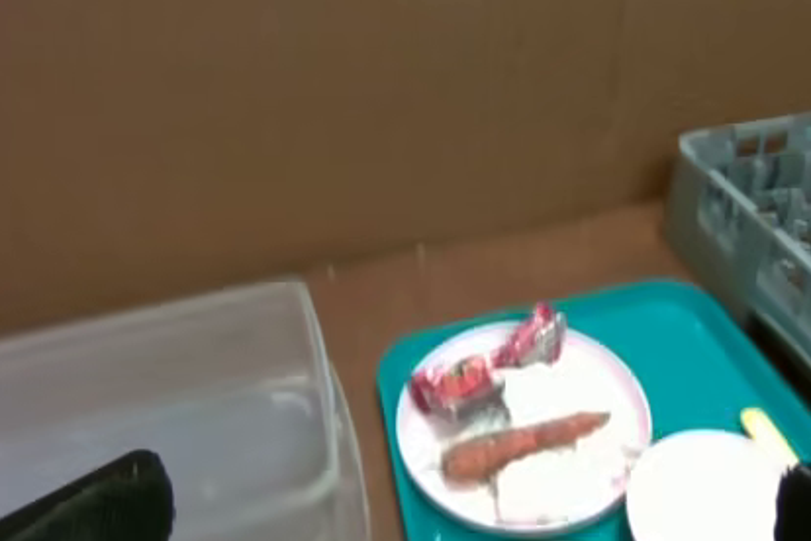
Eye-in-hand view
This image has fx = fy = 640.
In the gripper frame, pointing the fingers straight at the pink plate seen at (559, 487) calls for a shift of 5.6 cm right and 25.2 cm down.
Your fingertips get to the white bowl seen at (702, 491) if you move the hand 14.8 cm right, 24.4 cm down and 23.5 cm forward.
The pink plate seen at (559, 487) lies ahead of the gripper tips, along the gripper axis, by 24.6 cm.
